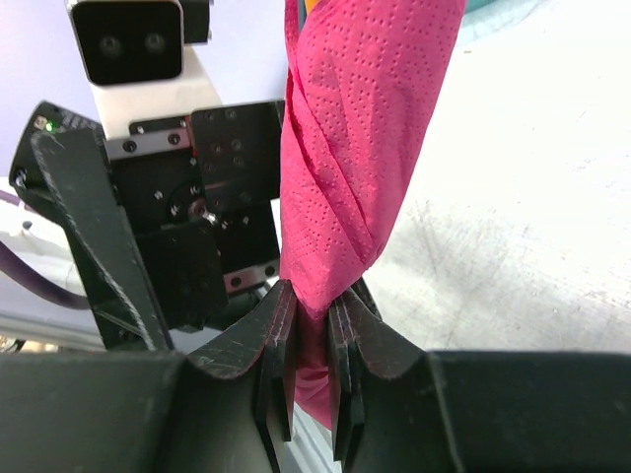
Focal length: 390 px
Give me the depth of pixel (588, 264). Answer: About 25.1 centimeters.
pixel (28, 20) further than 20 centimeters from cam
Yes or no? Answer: Yes.
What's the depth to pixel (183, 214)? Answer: About 19.7 centimeters.
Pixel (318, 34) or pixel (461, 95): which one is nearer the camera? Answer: Pixel (318, 34).
